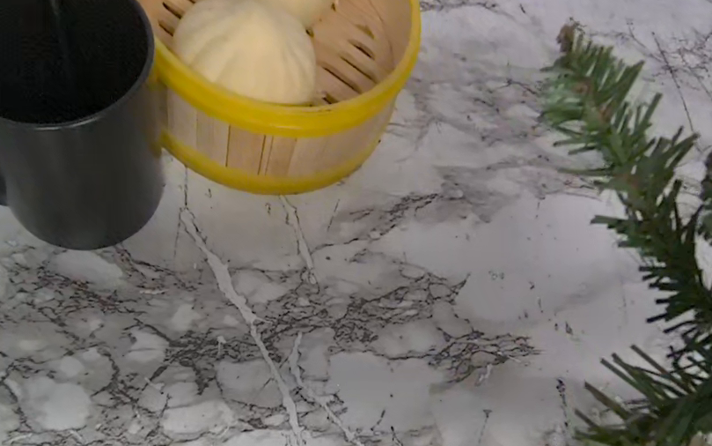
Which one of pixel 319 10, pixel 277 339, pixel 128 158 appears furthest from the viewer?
pixel 319 10

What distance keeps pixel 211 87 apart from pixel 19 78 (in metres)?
0.086

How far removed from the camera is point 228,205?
0.329m

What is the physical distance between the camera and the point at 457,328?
0.333 meters

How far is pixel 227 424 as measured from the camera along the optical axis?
0.905 feet

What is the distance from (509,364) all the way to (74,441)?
0.229 metres

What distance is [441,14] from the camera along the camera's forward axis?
44.0cm

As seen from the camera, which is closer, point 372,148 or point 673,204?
point 673,204

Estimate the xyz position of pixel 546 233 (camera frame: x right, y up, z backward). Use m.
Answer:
(0.118, -0.008, -0.379)

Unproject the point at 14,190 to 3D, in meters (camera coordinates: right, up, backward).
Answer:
(-0.151, 0.013, -0.254)

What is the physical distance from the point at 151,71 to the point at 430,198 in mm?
184

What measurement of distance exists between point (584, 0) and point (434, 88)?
168 mm

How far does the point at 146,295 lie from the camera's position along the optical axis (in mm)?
294

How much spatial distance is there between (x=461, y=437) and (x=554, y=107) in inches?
7.52

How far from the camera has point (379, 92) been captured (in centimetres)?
30.8

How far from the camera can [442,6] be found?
0.444m

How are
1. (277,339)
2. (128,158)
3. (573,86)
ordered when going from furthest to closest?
(277,339) > (128,158) > (573,86)

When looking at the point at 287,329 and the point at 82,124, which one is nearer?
the point at 82,124

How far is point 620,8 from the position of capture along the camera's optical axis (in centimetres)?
49.6

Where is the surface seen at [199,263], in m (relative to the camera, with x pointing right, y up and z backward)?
(-0.084, -0.022, -0.309)

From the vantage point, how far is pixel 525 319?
0.347 metres

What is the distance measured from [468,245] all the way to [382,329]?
0.078m

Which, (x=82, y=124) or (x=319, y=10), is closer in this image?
(x=82, y=124)
